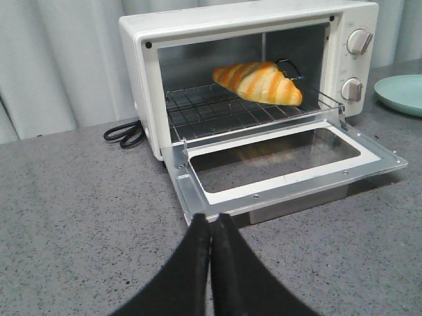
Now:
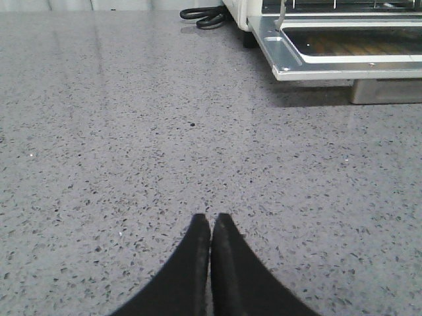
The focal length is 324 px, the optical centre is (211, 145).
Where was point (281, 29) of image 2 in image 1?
[189, 161]
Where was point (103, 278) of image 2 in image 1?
out of view
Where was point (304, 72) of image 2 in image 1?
[207, 217]
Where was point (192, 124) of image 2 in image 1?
[128, 281]
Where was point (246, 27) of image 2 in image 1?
[161, 159]
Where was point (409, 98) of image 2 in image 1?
[289, 211]
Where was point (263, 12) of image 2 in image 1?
[173, 140]
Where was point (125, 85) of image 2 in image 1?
[64, 244]
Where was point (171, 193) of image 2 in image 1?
out of view
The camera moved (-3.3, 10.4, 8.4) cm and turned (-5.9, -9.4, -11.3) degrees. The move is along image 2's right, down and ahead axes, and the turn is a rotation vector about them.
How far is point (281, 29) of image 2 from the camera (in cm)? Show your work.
In image 1: (189, 161)
Lens distortion: small
With the camera's turn undone = (189, 161) rotated by (5.9, 9.4, 11.3) degrees = (243, 128)
Shift in y = 128 - 29 = 99 px
Pixels from centre = 128 - 145 = -17 px
Depth = (focal length * move down - pixels from centre * move ahead) / shift = (324 * 10.4 - (-17) * 8.4) / 99 = (3369.6 - (-142.8)) / 99 = 3512.4 / 99 = 35.5 cm
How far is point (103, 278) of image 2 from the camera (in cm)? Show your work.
In image 1: out of view, so can't triangulate
Estimated depth: about 14.9 cm
